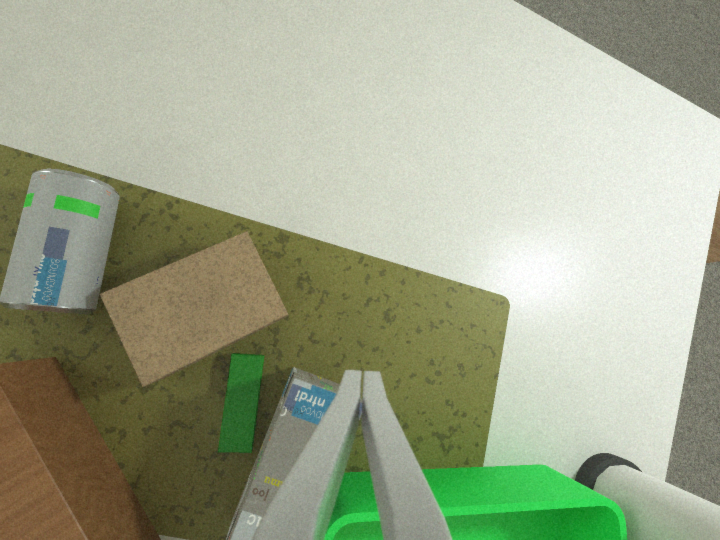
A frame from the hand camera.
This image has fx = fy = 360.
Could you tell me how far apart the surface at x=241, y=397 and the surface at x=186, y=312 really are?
10.1 centimeters

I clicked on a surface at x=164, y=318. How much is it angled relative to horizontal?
0°

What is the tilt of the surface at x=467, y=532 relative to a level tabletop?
0°

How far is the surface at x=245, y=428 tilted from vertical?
90°

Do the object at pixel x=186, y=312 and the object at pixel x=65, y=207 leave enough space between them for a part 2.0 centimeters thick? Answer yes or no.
No

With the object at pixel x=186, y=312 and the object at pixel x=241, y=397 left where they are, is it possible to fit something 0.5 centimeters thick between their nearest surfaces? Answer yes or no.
Yes

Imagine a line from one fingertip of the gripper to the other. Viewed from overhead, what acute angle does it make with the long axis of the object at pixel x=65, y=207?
88°

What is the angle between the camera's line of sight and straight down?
14°

